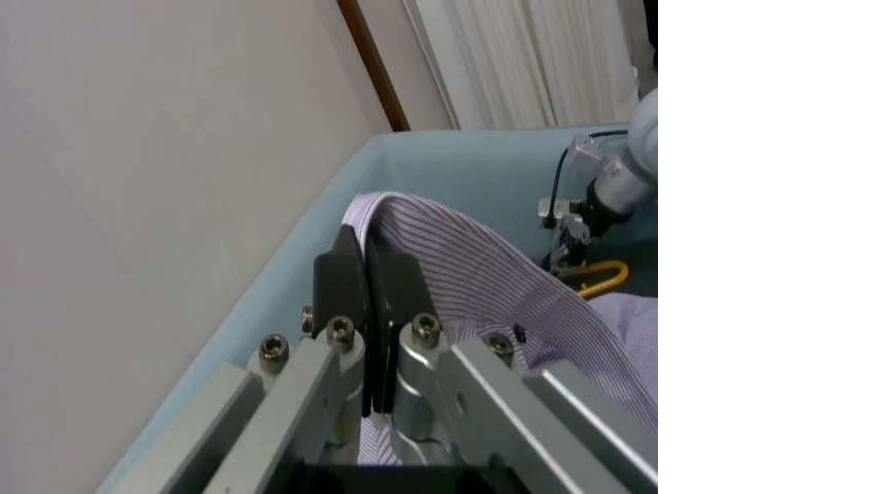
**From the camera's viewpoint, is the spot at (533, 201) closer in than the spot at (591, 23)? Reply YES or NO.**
YES

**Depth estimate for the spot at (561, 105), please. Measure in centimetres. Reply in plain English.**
110.0 cm from the camera.

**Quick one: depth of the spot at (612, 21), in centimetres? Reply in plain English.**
The depth is 93.3 cm.

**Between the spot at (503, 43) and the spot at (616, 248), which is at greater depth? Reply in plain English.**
The more distant is the spot at (503, 43).

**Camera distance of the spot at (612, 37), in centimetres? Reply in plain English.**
Approximately 95.1 cm.

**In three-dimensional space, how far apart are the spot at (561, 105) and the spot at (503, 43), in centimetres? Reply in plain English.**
I get 25.6 cm.

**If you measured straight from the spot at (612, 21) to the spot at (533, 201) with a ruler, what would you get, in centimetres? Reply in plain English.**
Straight line: 62.1 cm.

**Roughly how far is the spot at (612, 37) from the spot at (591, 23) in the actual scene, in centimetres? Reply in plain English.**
That's roughly 6.6 cm.

